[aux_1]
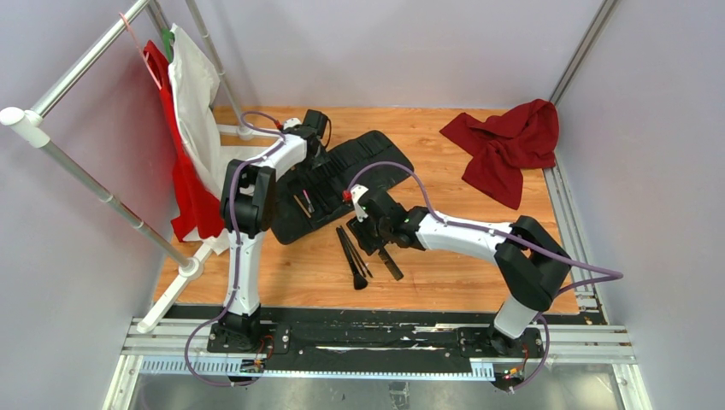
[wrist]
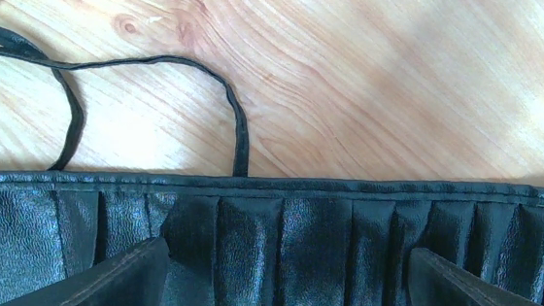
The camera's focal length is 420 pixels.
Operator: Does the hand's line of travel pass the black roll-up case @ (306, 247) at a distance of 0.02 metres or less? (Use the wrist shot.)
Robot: Yes
